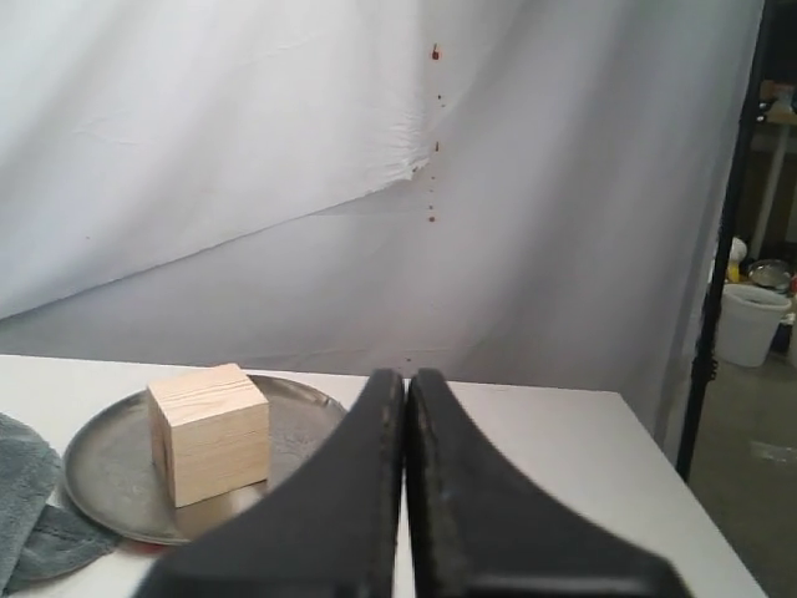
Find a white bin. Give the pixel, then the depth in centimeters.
(756,322), 274.1 centimeters
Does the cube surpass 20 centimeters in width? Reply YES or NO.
NO.
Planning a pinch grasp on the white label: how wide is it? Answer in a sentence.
This photo doesn't show any white label.
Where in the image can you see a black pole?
(721,249)
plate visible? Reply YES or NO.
YES.
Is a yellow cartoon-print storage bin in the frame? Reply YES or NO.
NO.
